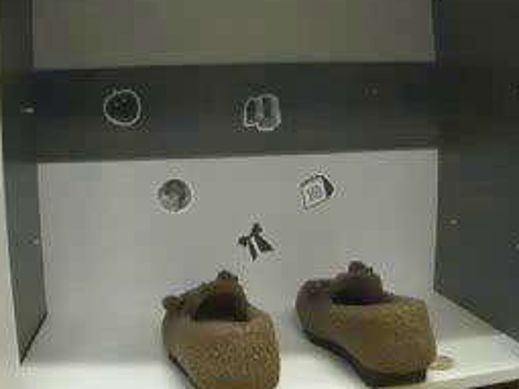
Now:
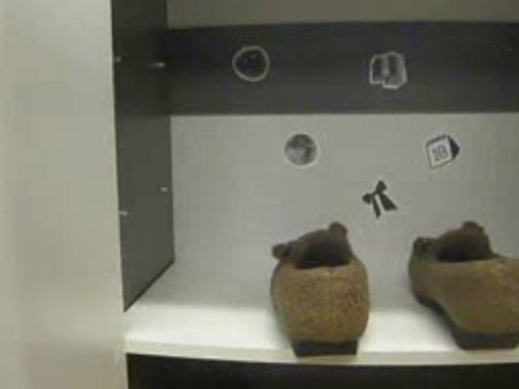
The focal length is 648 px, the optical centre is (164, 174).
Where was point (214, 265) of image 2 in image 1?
[92, 318]
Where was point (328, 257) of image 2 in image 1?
[226, 309]
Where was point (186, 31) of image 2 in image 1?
[53, 73]
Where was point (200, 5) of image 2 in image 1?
[68, 45]
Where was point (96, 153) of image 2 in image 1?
out of view
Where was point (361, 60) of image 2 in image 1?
[235, 102]
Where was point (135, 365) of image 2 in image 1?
out of view
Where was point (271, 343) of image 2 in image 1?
out of view
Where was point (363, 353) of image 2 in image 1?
out of view
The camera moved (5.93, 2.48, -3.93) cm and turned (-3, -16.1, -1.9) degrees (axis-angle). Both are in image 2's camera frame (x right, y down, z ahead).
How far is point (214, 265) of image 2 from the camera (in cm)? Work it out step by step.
Same point in image 1: (92, 318)
Lens distortion: too large to triangulate
Depth by eye ~ 82.7 cm
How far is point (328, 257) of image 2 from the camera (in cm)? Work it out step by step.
Same point in image 1: (226, 309)
Lens distortion: too large to triangulate
Depth by eye ~ 60.5 cm
